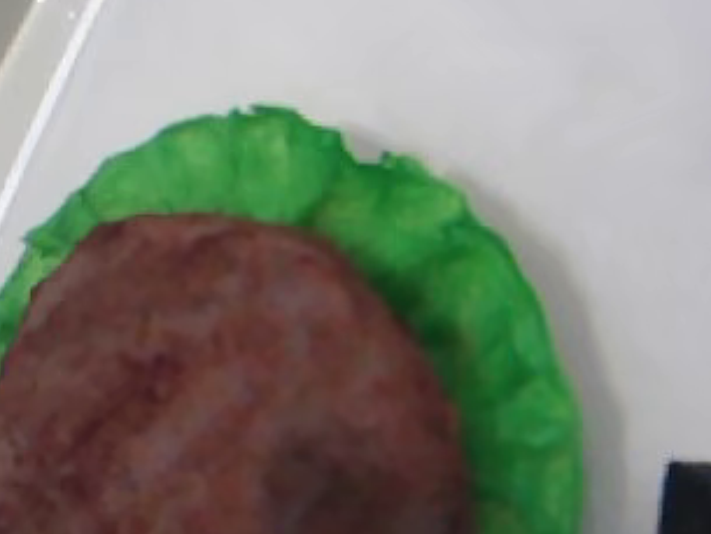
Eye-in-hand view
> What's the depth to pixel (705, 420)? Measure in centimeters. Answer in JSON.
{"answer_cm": 19.5}
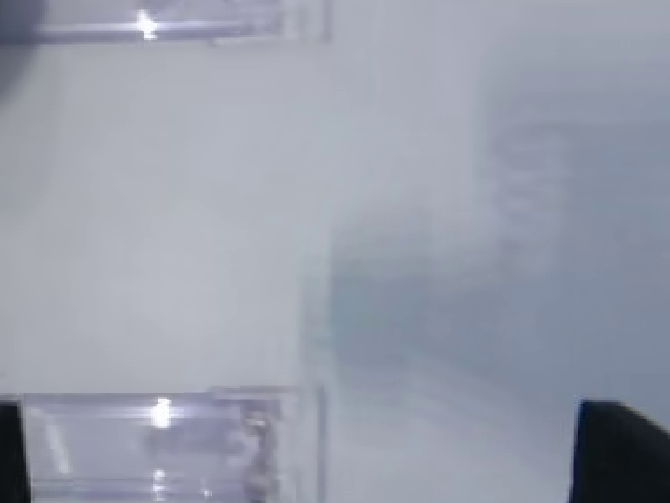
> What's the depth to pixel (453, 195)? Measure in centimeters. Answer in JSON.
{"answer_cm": 26.1}
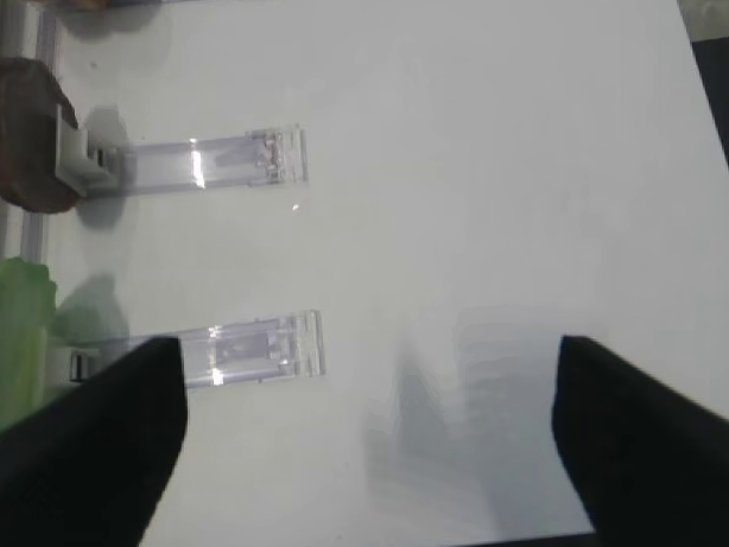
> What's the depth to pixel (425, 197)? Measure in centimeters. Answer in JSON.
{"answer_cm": 37.0}
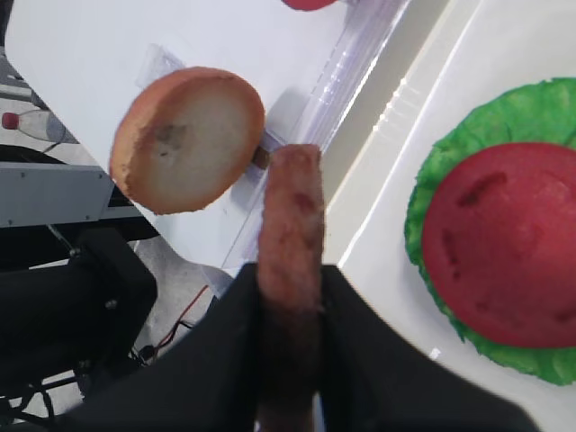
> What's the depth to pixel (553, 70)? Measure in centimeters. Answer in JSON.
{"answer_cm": 20.1}
